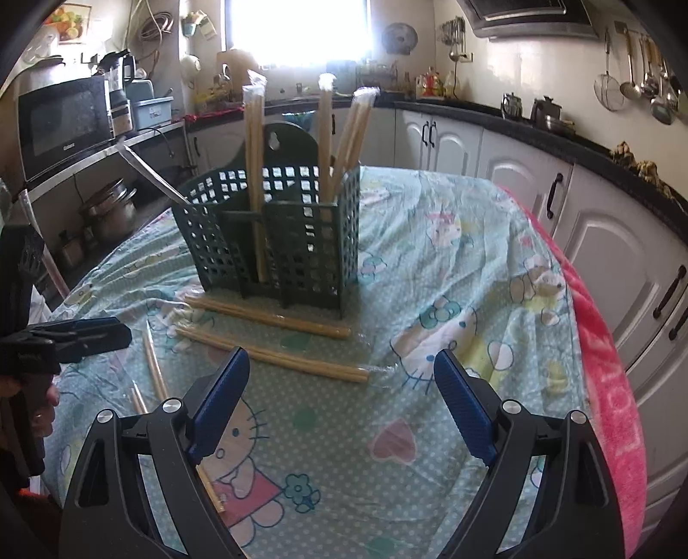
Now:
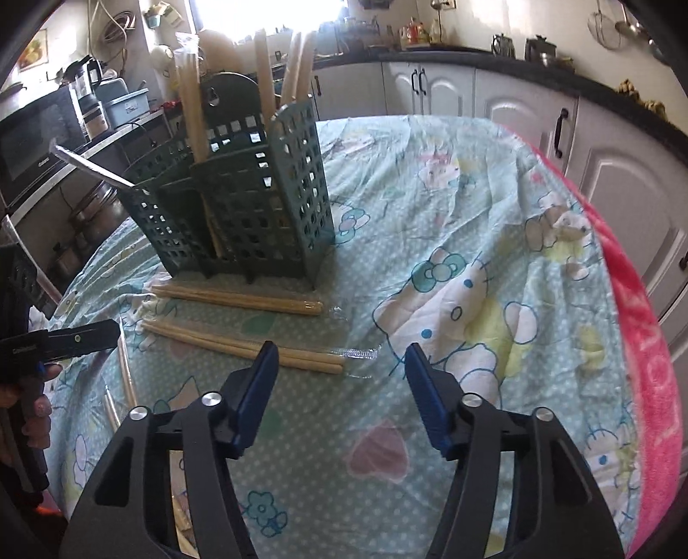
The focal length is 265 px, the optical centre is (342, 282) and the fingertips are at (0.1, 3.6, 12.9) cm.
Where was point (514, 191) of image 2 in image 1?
[504, 252]
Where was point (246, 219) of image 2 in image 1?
[298, 256]
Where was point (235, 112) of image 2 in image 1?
[292, 160]
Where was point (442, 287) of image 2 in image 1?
[442, 326]
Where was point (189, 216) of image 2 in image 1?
[240, 242]
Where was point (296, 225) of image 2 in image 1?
[341, 268]
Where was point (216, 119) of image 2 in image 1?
[273, 161]
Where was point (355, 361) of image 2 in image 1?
[377, 374]
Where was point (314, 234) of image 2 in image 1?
[347, 275]
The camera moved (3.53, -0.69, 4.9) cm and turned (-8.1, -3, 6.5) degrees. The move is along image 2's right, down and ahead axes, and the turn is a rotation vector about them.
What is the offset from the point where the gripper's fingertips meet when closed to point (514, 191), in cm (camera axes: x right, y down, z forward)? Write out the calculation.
Same point in image 1: (504, 252)
Lens distortion: too large to triangulate
Estimated depth ≈ 22.5 cm
Right of the camera ≈ 18.3 cm
Down from the camera ≈ -9.7 cm
From the fingertips = (right, down, depth) - fingertips = (18.3, -9.7, 22.5) - (0.1, 3.6, 12.9) = (18.2, -13.3, 9.6) cm
Between the fingers? no
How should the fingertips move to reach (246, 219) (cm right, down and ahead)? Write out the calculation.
Same point in image 1: (298, 256)
Lens distortion: too large to triangulate
Estimated depth ≈ 16.4 cm
Right of the camera ≈ -6.3 cm
Down from the camera ≈ -4.1 cm
From the fingertips = (right, down, depth) - fingertips = (-6.3, -4.1, 16.4) - (0.1, 3.6, 12.9) = (-6.4, -7.7, 3.5) cm
Between the fingers? no
